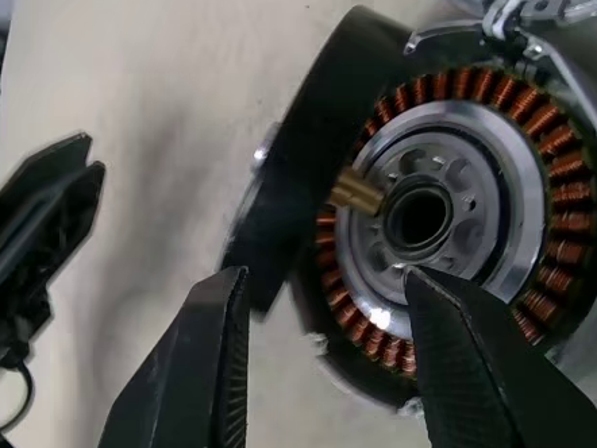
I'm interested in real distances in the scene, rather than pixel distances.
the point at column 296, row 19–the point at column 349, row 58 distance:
11.5cm
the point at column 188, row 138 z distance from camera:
27.3cm
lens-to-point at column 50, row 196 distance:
20.9cm
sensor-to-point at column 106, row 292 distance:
32.3cm
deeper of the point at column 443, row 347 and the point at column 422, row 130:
the point at column 422, row 130
